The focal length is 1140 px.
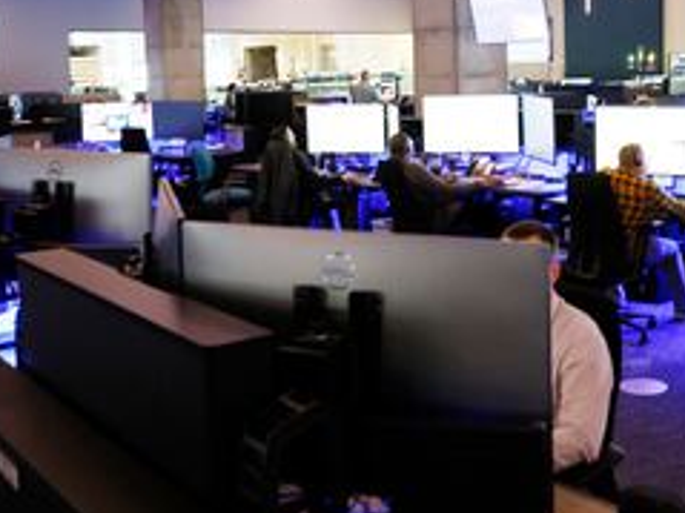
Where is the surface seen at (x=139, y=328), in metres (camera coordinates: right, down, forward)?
(-0.29, 0.10, 1.71)

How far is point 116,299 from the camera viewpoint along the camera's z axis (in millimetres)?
1844

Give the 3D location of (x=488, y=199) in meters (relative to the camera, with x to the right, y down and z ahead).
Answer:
(1.05, -0.41, 8.11)

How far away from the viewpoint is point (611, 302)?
2807mm

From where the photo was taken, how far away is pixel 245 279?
183cm

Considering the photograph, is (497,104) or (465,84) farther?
(465,84)

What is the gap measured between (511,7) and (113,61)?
1338 cm

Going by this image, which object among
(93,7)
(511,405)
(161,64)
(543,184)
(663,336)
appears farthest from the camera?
(93,7)

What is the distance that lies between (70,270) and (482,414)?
873mm

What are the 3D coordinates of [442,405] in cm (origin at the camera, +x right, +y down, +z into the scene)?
(15, 22, 165)

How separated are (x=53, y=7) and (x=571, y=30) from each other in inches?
351

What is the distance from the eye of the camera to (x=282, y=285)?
178 cm

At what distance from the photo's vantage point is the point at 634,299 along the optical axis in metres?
7.10

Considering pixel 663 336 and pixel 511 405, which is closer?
pixel 511 405

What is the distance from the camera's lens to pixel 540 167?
28.0 ft

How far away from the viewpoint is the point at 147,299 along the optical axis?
183 cm

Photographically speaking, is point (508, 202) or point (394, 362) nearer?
point (394, 362)

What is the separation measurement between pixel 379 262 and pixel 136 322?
1.19 ft

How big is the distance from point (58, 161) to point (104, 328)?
187 centimetres

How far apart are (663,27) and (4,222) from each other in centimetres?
1382

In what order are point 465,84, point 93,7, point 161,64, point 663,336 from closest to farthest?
1. point 663,336
2. point 465,84
3. point 161,64
4. point 93,7

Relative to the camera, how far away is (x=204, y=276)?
190 centimetres

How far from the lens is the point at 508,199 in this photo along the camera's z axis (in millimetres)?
8186
